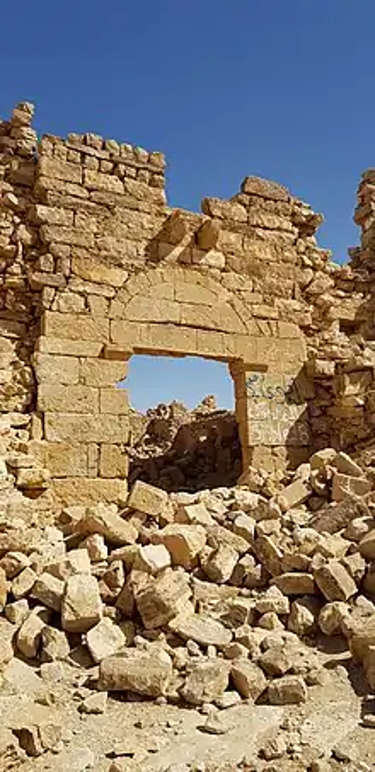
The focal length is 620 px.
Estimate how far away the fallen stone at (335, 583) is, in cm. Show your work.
Edge pixels: (323, 564), (347, 601)
True size ≈ 28.7 cm
Apparent size = √((347 - 323)² + (601 - 564)²) = 44 px
Distance from the camera = focal length × true size / apparent size = 620 × 28.7 / 44 = 404.4 cm
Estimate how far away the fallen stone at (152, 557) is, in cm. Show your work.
Edge pixels: (133, 560), (171, 560)
True size ≈ 25.5 cm
Apparent size = 171 - 133 = 38 px
Distance from the camera = focal length × true size / apparent size = 620 × 25.5 / 38 = 416.1 cm
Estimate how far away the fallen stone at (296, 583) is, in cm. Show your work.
Edge pixels: (271, 583), (314, 580)
True size ≈ 28.4 cm
Apparent size = √((314 - 271)² + (583 - 580)²) = 43 px
Distance from the camera = focal length × true size / apparent size = 620 × 28.4 / 43 = 409.5 cm
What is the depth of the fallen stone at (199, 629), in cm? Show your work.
Edge pixels: (172, 619), (230, 641)
True size ≈ 37.9 cm
Apparent size = √((230 - 172)² + (641 - 619)²) = 62 px
Distance from the camera = focal length × true size / apparent size = 620 × 37.9 / 62 = 379.0 cm
